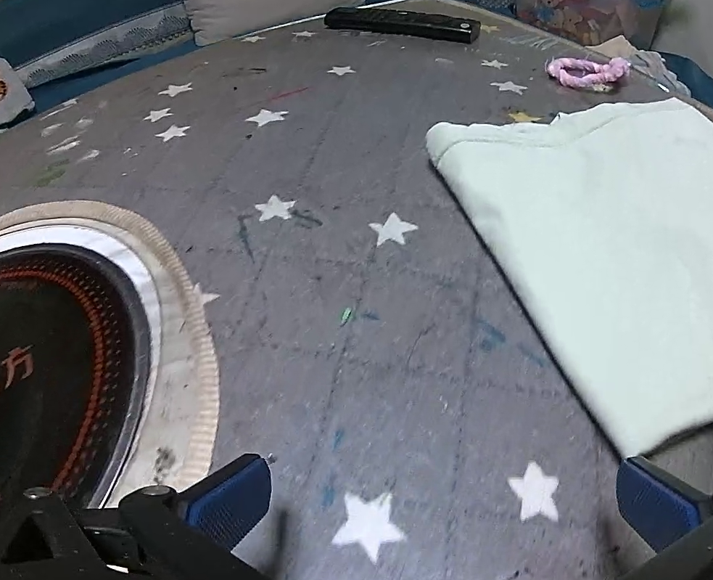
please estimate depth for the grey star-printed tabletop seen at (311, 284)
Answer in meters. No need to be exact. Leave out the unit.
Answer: 0.25
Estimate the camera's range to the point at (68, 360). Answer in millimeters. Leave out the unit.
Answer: 233
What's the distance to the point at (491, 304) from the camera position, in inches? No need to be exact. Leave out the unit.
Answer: 9
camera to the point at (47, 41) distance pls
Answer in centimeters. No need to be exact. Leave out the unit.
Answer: 139
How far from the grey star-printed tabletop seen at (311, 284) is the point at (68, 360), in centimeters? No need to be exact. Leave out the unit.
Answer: 13
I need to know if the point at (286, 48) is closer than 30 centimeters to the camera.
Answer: no
